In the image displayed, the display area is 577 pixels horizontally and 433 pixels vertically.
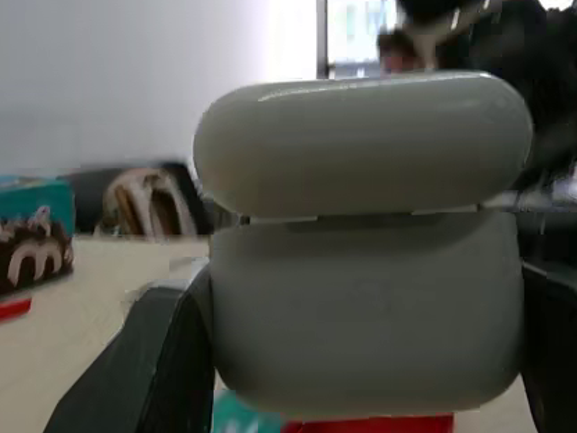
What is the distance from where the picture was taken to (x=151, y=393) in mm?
62

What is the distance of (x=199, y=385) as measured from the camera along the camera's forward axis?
0.279 ft

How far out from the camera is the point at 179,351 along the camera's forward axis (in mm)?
76

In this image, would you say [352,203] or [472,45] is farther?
[472,45]

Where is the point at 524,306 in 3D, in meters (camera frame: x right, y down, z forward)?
(0.038, 0.015, 0.087)

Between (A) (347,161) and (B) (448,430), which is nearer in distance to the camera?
(A) (347,161)

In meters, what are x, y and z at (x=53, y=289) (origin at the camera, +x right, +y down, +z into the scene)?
(-0.273, 0.085, 0.633)

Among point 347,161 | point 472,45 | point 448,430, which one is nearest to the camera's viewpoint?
point 347,161

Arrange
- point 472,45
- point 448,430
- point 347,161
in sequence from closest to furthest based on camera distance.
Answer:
1. point 347,161
2. point 472,45
3. point 448,430

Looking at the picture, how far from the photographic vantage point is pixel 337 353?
0.082 metres

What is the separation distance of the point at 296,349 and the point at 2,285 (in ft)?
1.999

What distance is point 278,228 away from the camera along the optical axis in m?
0.089

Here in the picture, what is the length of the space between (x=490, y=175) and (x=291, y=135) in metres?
0.029

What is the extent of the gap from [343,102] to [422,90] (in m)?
0.011

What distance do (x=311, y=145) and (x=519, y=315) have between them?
4.2cm

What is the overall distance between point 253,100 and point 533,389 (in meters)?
0.063

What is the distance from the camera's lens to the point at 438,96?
7.7cm

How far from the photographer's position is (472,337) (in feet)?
0.262

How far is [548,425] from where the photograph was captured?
81 millimetres

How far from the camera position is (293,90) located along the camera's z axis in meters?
0.080

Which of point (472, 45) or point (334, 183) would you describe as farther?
point (472, 45)

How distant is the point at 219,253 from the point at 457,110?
44 mm

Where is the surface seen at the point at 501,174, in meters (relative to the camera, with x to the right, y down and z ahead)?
(0.031, -0.006, 0.079)
